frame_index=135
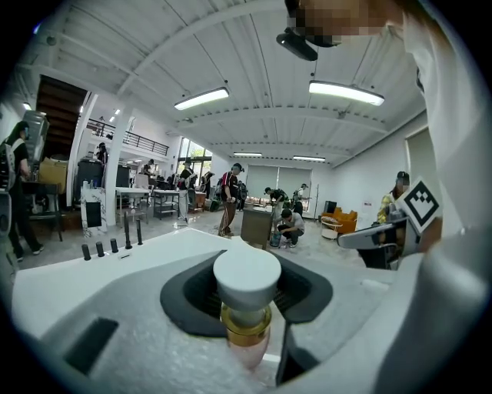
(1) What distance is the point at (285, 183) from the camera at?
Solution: 493 cm
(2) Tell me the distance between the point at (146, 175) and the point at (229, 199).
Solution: 272 cm
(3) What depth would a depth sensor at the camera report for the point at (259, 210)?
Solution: 187 cm
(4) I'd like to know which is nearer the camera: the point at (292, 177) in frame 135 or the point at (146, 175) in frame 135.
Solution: The point at (146, 175) in frame 135
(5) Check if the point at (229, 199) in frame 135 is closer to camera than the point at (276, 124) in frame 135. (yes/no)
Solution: Yes
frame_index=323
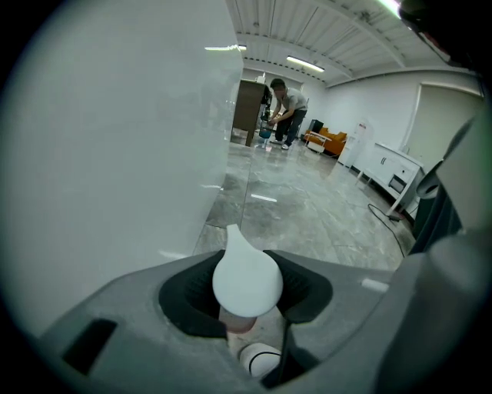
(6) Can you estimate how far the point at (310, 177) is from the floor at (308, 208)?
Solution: 50 cm
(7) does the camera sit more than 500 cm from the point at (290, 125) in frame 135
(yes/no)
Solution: No
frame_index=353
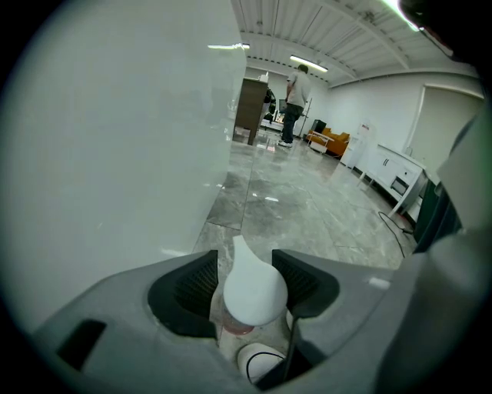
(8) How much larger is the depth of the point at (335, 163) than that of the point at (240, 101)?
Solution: 88 cm
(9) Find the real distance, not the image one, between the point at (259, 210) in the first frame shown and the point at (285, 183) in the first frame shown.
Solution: 348 cm
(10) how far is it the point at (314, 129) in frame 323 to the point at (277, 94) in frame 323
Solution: 377 cm
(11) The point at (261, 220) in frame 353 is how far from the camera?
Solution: 45 cm
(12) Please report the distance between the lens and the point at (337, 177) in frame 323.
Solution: 126 cm
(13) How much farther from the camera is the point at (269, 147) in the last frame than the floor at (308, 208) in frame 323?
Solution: 92 cm
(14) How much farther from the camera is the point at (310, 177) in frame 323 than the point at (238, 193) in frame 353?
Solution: 41 cm
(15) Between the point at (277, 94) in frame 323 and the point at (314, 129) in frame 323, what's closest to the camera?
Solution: The point at (277, 94) in frame 323
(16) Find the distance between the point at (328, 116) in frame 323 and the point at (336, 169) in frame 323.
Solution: 364 cm
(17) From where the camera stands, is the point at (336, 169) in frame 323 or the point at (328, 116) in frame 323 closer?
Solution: The point at (336, 169) in frame 323
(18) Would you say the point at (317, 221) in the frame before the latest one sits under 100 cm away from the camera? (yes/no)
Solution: Yes
